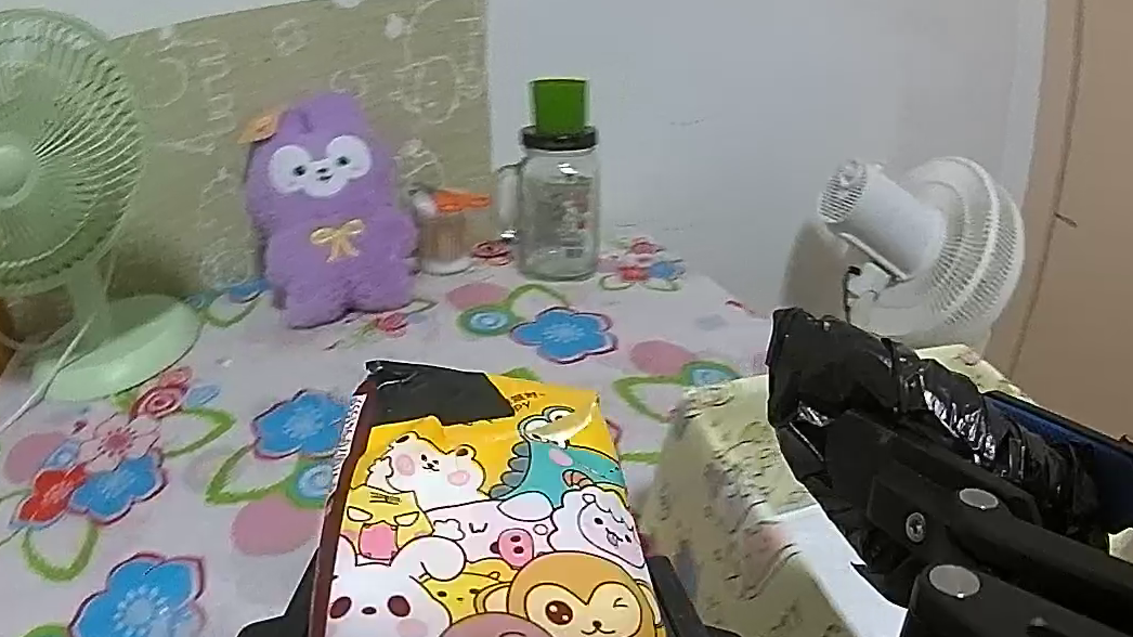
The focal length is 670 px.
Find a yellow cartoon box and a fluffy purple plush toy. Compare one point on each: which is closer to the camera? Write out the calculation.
Yellow cartoon box: at (489, 636), depth ~ 8.0 cm
Fluffy purple plush toy: at (320, 185), depth ~ 54.8 cm
Compare the depths: 8.0 < 54.8
Answer: yellow cartoon box
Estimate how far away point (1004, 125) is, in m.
0.863
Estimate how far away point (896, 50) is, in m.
0.740
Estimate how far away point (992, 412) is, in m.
0.106
